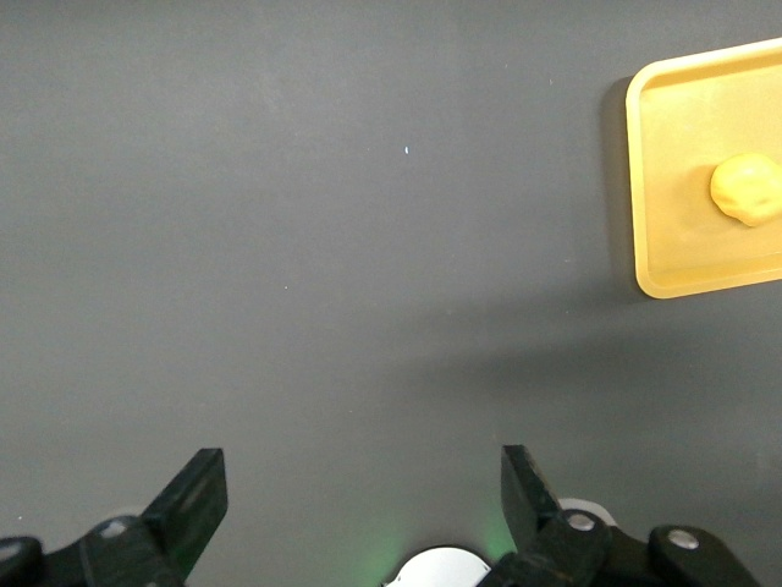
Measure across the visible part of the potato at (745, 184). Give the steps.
Real size ≈ 7.7 cm
Edge pixels: (745, 153), (745, 224)
Apparent size = 224 − 153 = 71 px
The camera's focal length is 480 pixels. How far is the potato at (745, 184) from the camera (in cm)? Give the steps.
Distance = focal length × real size / apparent size = 480 × 7.7 / 71 = 52.1 cm
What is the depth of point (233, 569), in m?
0.678
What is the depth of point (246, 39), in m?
0.517
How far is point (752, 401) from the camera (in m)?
0.621
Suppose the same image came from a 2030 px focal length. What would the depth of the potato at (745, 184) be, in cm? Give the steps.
Distance = focal length × real size / apparent size = 2030 × 7.7 / 71 = 220.2 cm
